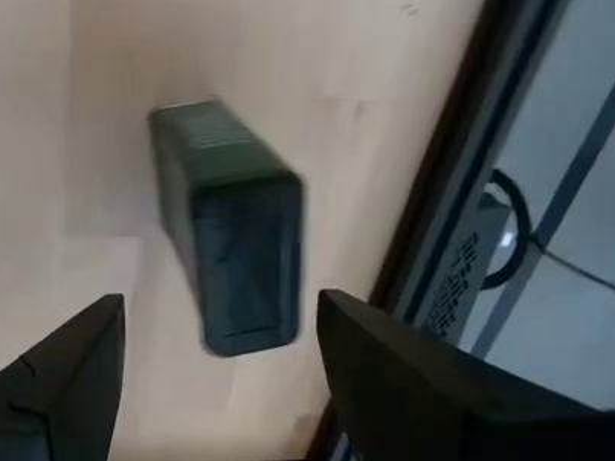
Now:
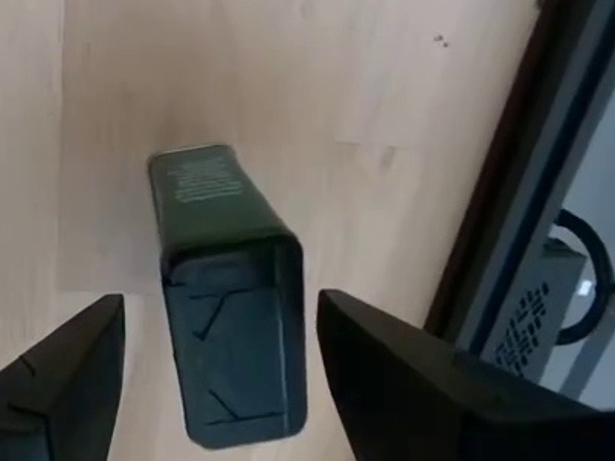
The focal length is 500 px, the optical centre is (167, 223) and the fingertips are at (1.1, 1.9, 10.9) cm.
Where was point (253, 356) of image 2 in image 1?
[260, 277]
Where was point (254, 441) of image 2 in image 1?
[256, 350]
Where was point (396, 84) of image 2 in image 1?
[370, 47]
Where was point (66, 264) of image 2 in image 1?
[72, 214]
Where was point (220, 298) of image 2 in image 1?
[236, 227]
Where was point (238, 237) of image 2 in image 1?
[253, 176]
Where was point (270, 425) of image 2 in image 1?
[269, 336]
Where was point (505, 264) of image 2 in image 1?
[448, 218]
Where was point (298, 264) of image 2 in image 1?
[301, 199]
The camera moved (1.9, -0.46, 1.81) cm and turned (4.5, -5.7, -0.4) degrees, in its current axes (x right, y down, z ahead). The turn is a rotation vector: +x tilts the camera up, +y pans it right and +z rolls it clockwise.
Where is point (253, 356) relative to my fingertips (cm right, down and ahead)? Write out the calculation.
Match in image 1: (260, 277)
Lens distortion: small
Corrected for the turn = (260, 277) rotated by (-4.5, 5.7, 0.4) degrees = (314, 320)
Shift in x = 314 - 253 = 61 px
Pixels from centre = 314 - 167 = 147 px
Depth = (focal length × move right - pixels from centre × move ahead) / shift = (500 × 1.9 - 147 × 1.81) / 61 = (950 - 266.07) / 61 = 683.93 / 61 = 11.2 cm
Right of the camera = (x - centre x) × depth / focal length = (253 - 167) × 11.2 / 500 = 1.9 cm
Down from the camera = (y - centre y) × depth / focal length = (356 - 223) × 11.2 / 500 = 3.0 cm
From the fingertips = (right, down, depth) - fingertips = (1.9, 3.0, 11.2) - (1.1, 1.9, 10.9) = (0.8, 1.1, 0.3) cm
Would the fingertips close on that exact spot? maybe
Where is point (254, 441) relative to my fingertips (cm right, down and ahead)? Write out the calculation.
Match in image 1: (256, 350)
Lens distortion: small
Corrected for the turn = (256, 350) rotated by (-4.5, 5.7, 0.4) degrees = (310, 397)
Shift in x = 310 - 254 = 56 px
Pixels from centre = 310 - 167 = 143 px
Depth = (focal length × move right - pixels from centre × move ahead) / shift = (500 × 1.9 - 143 × 1.81) / 56 = (950 - 258.83) / 56 = 691.17 / 56 = 12.3 cm
Right of the camera = (x - centre x) × depth / focal length = (254 - 167) × 12.3 / 500 = 2.1 cm
Down from the camera = (y - centre y) × depth / focal length = (441 - 223) × 12.3 / 500 = 5.4 cm
From the fingertips = (right, down, depth) - fingertips = (2.1, 5.4, 12.3) - (1.1, 1.9, 10.9) = (1.0, 3.5, 1.4) cm
Would the fingertips close on that exact spot? no
